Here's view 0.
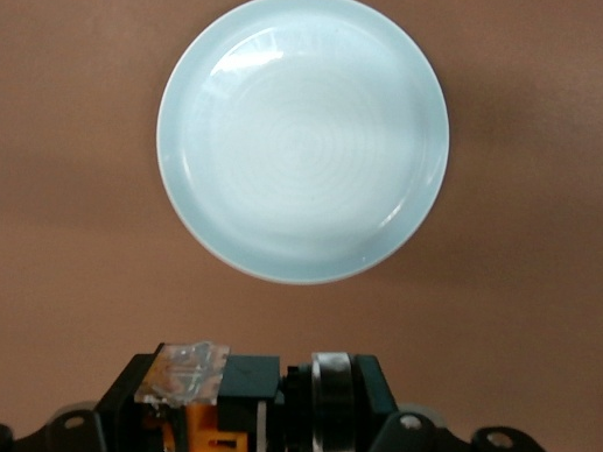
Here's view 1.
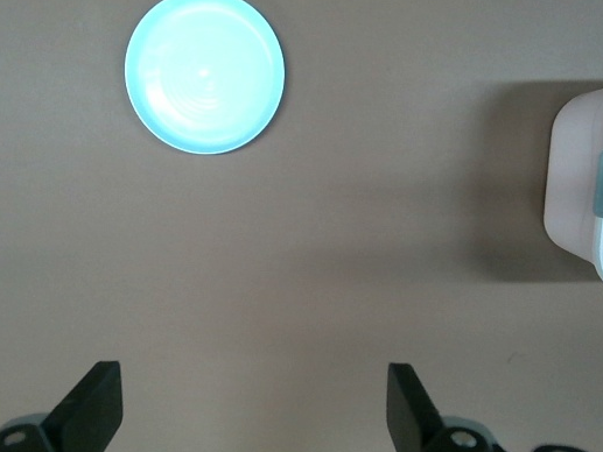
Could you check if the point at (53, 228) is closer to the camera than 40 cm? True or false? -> False.
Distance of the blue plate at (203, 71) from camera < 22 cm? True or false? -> False.
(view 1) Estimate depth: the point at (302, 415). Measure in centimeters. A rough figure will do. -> 63 cm.
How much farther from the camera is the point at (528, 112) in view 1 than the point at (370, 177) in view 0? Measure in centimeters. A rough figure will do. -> 27 cm.
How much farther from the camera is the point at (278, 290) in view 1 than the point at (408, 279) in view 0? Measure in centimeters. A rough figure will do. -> 26 cm.
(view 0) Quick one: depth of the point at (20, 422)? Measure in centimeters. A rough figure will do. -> 39 cm.
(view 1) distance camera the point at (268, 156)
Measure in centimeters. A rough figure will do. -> 56 cm.
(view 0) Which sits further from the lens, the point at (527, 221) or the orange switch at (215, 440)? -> The point at (527, 221).
